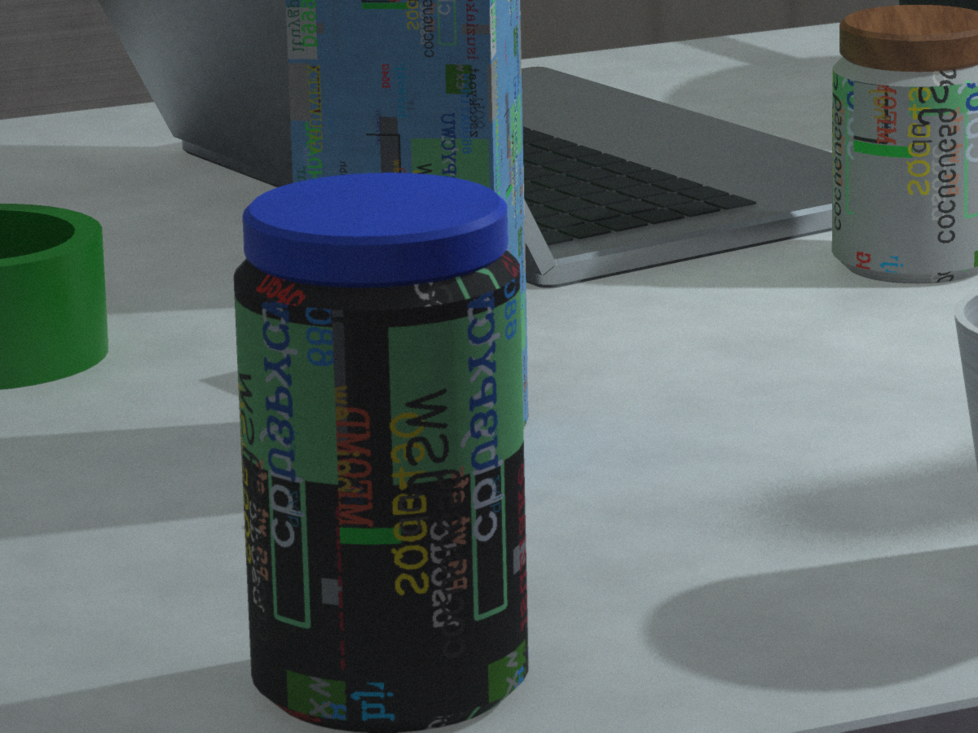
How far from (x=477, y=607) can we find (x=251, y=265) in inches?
4.66

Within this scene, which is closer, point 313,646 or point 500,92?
point 313,646

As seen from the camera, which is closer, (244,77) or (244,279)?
(244,279)

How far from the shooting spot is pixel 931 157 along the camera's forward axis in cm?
153.7

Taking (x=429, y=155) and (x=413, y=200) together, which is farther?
(x=429, y=155)

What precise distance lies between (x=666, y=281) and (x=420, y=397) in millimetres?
498

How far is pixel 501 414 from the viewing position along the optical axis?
110.3 cm

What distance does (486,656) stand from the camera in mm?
1117

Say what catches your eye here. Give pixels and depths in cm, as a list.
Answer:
- jar (382, 450): 108.5 cm

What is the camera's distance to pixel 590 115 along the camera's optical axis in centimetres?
180.3

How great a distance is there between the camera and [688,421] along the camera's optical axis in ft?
4.57

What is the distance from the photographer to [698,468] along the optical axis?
1340mm

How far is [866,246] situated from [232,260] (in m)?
0.27

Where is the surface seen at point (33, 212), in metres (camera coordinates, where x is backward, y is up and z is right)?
(-1.511, 0.061, -0.179)

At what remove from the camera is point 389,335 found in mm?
1076

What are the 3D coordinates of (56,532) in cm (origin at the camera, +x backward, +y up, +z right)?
(-129.2, -5.6, -14.5)

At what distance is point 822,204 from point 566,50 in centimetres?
354.1

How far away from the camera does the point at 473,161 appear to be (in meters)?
1.30
